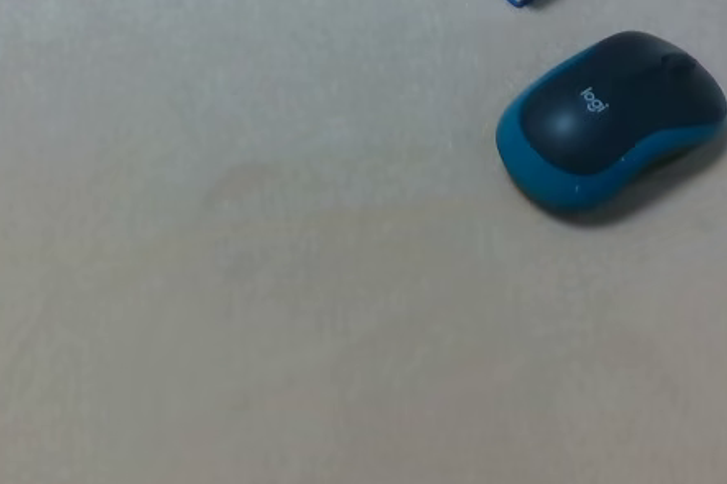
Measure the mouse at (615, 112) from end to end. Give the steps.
Actual span ≈ 8.7 cm
Endpoints: (511, 175), (698, 63)
Apparent span = √((698 - 511)² + (175 - 63)²) = 218 px
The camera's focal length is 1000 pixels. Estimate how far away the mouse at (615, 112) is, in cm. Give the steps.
Depth = focal length · actual span / apparent span = 1000 · 8.7 / 218 = 39.9 cm
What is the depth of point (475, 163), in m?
0.41
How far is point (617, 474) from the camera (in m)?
0.34
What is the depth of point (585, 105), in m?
0.38
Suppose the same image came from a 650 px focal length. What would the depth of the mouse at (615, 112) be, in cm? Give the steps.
Depth = focal length · actual span / apparent span = 650 · 8.7 / 218 = 25.9 cm
